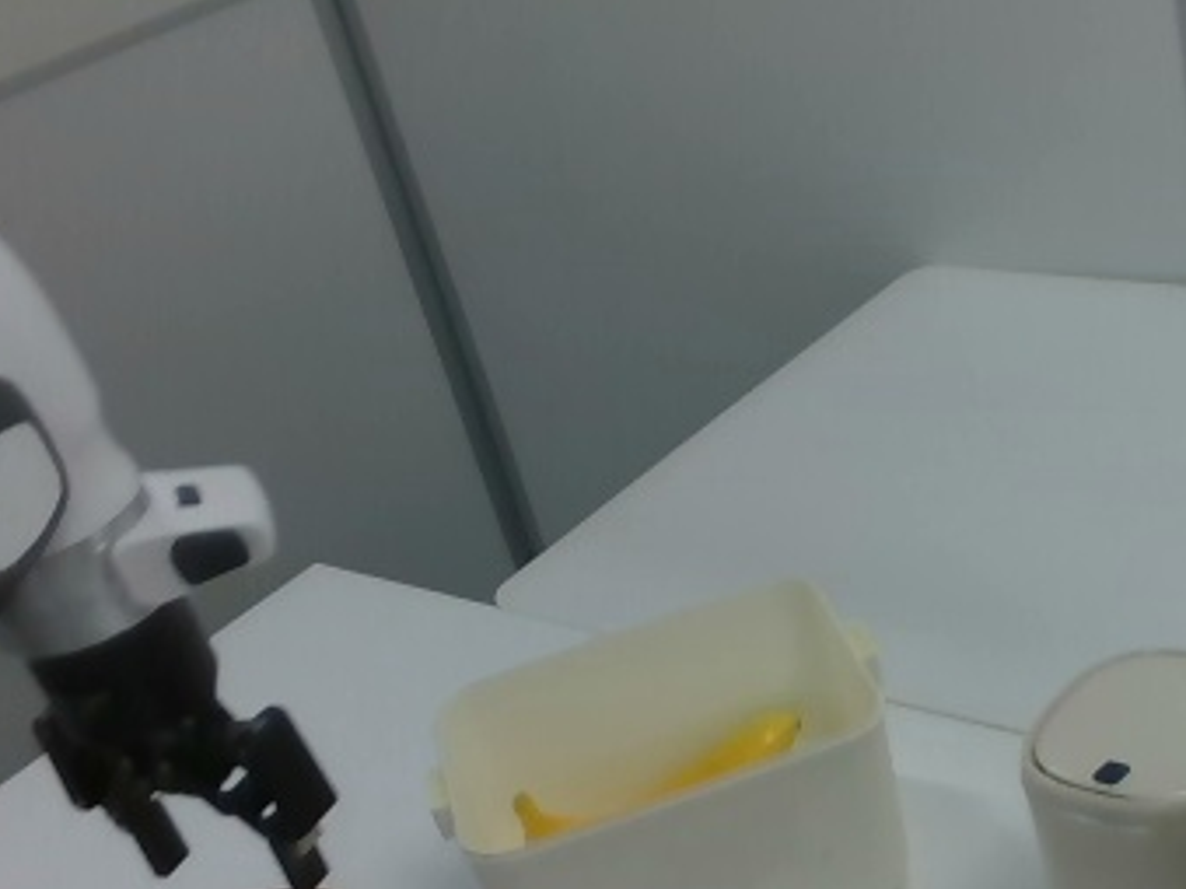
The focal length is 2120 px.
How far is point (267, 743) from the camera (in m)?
0.984
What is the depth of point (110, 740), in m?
0.973
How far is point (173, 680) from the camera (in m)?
0.972
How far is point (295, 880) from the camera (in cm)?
103.3
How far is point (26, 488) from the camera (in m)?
0.850
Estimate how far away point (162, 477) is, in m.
0.980
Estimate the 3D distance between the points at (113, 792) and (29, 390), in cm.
23.6
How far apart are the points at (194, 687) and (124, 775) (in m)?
0.071
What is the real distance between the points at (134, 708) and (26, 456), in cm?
15.3
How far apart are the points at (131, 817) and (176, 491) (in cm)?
19.1
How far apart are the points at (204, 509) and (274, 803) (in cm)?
14.2
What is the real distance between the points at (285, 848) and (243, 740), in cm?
7.4
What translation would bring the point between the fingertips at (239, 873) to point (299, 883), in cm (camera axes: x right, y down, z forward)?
3.9, 0.2, -3.4
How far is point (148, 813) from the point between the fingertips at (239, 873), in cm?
5.5
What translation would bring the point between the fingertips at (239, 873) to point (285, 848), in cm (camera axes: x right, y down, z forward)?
3.5, -1.6, -4.4
